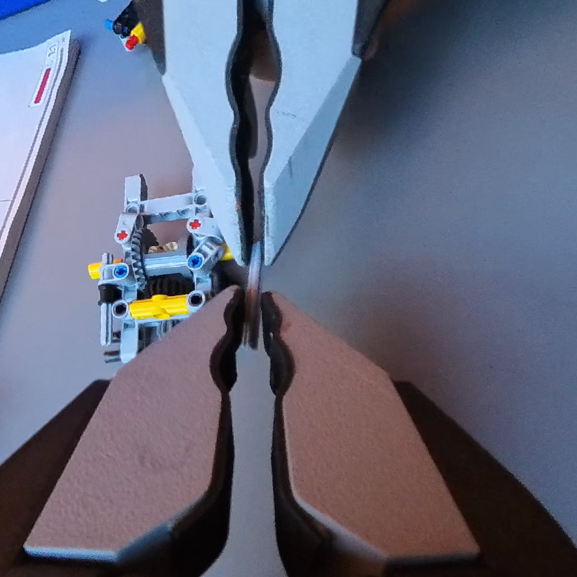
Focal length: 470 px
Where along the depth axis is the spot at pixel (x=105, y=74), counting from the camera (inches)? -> roughly 11.7 inches
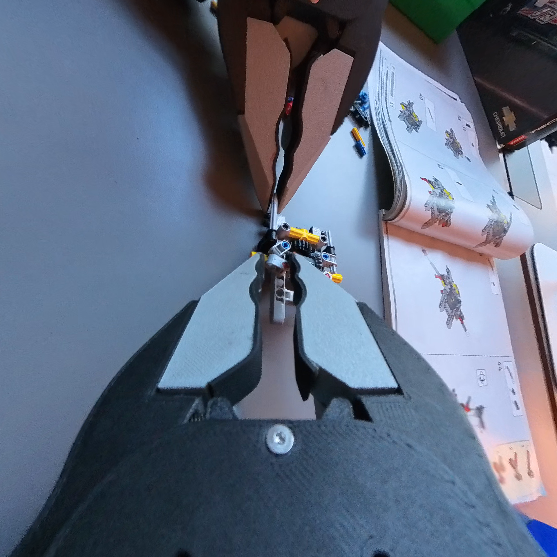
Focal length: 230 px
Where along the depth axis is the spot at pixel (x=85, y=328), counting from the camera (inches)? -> roughly 4.9 inches
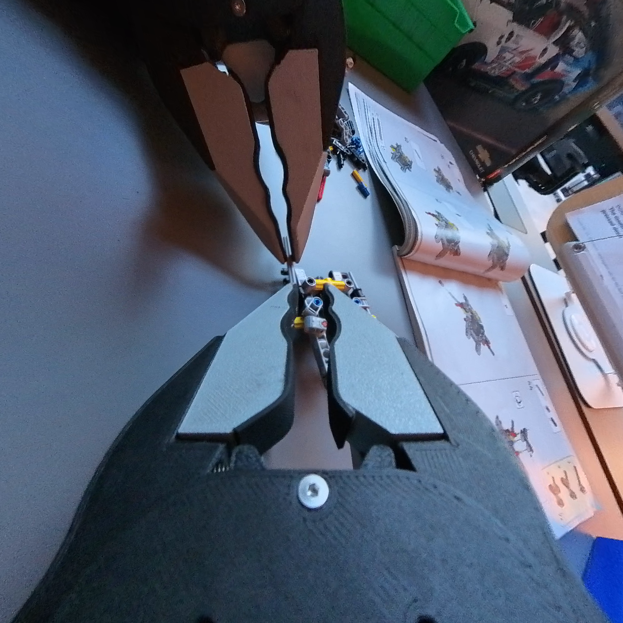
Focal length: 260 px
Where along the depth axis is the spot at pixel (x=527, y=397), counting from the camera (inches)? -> roughly 11.0 inches
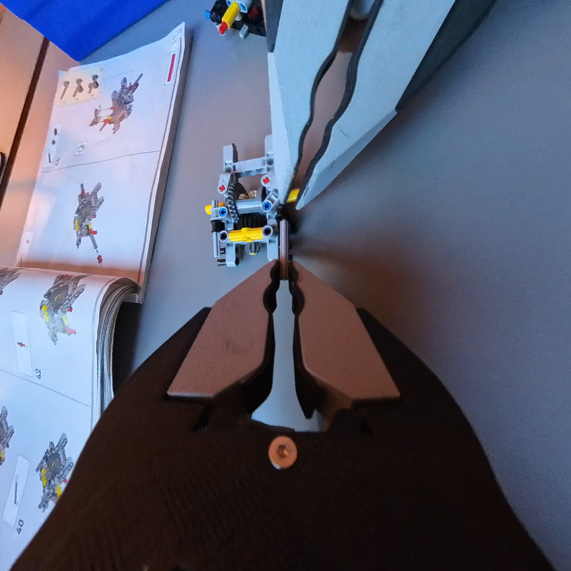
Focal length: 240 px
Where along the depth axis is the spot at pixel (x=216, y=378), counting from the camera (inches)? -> roughly 2.7 inches
